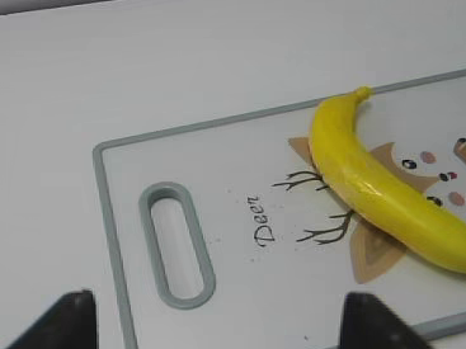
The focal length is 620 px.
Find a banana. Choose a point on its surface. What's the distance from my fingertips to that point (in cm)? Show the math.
Where the fingertips would meet: at (218, 341), depth ≈ 12.0 cm
Banana: at (385, 199), depth ≈ 43.2 cm
Ahead = object depth − fingertip depth = 43.2 − 12.0 = 31.2 cm
Right of the fingertips ≈ 12.1 cm
Down from the fingertips ≈ -1.4 cm
Straight-line distance = √(ahead² + right² + down²) = √(31.2² + 12.1² + (-1.4)²) = 33.5 cm
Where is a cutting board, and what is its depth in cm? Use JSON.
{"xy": [238, 255], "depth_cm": 44.5}
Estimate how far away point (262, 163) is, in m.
0.503
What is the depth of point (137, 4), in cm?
66.6
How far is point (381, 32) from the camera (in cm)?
62.2
